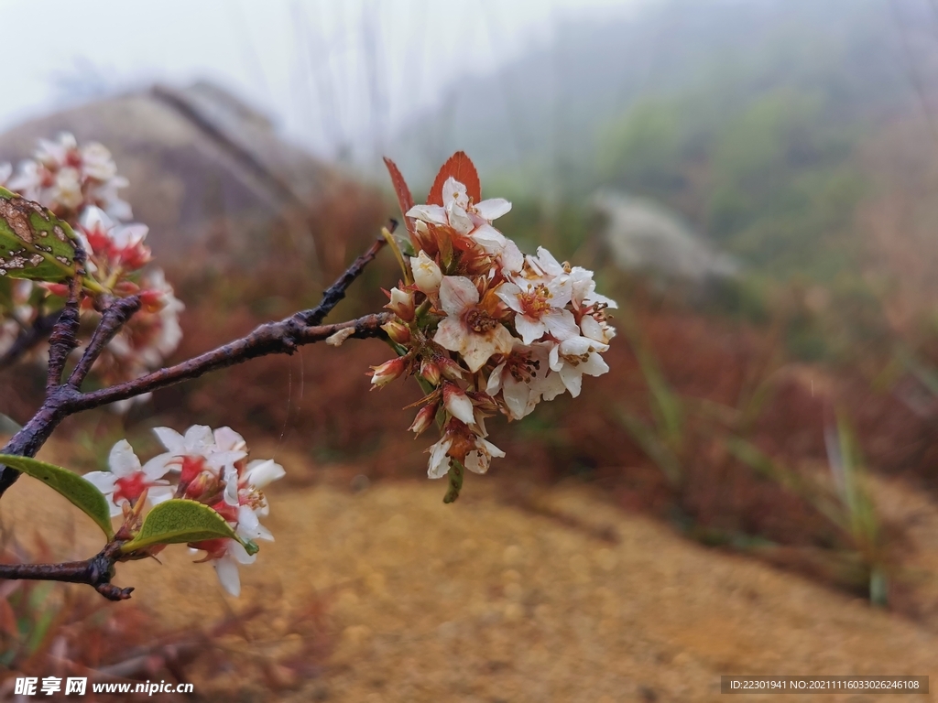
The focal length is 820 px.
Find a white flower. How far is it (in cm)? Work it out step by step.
Position in the image: (460, 209)
Edges: (407, 210), (510, 208)
Span in the image = √((510 − 407)² + (210 − 208)²) = 103 px
True span ≈ 1.6 cm
Distance from the camera = focal length × true span / span in the image = 820 × 1.6 / 103 = 12.7 cm
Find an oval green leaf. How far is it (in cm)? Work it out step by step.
Position in the image: (182, 525)
Edges: (121, 547), (255, 545)
Span in the image = √((255 − 121)² + (547 − 545)²) = 134 px
True span ≈ 1.9 cm
Distance from the camera = focal length × true span / span in the image = 820 × 1.9 / 134 = 11.6 cm
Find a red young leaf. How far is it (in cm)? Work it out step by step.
Position in the image: (399, 188)
Edges: (387, 156), (409, 228)
Span in the image = √((409 − 387)² + (228 − 156)²) = 75 px
True span ≈ 1.2 cm
Distance from the camera = focal length × true span / span in the image = 820 × 1.2 / 75 = 13.1 cm
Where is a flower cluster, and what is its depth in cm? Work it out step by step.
Position in the image: (486, 321)
Edges: (462, 156), (501, 454)
Span in the image = √((501 − 462)² + (454 − 156)²) = 301 px
True span ≈ 4.5 cm
Distance from the camera = focal length × true span / span in the image = 820 × 4.5 / 301 = 12.3 cm
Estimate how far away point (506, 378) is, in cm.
12.4
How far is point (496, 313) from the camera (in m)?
0.119
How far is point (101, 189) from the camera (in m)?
0.188
